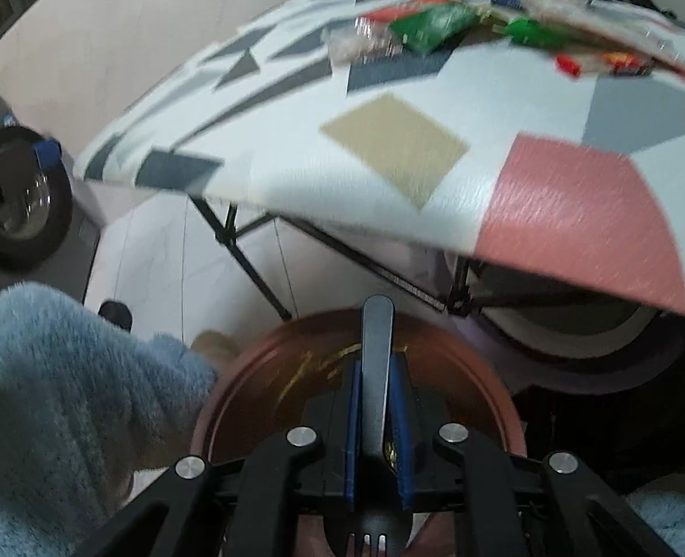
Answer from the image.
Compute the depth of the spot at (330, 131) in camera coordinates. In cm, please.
Approx. 18.1 centimeters

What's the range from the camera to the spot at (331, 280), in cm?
Approx. 76.8 centimeters

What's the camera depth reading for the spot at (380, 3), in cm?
Approx. 39.5 centimeters

